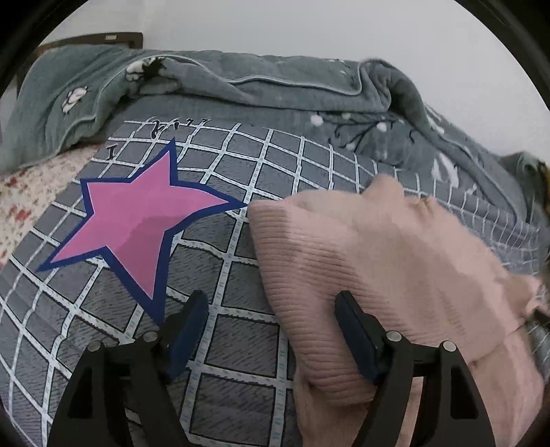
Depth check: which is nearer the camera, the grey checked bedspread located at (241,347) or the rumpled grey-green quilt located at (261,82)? the grey checked bedspread
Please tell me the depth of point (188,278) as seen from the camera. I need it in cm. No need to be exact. 12 cm
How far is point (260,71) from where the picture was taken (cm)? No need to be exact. 26 cm
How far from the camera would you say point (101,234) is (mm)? 123 mm
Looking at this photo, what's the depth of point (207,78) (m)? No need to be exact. 0.23 m
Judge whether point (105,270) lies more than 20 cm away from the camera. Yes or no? no
